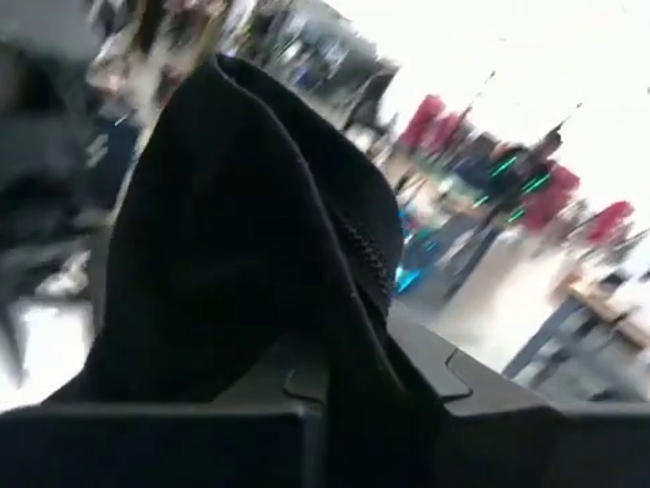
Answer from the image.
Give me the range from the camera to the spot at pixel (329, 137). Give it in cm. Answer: 10.3 centimeters
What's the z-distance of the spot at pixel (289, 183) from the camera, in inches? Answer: 3.8 inches
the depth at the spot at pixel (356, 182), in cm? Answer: 10.2 centimeters
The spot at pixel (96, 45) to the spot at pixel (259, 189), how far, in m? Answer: 0.243 meters
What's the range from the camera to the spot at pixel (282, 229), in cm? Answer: 9.8 centimeters
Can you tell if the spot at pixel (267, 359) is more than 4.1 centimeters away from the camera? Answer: yes
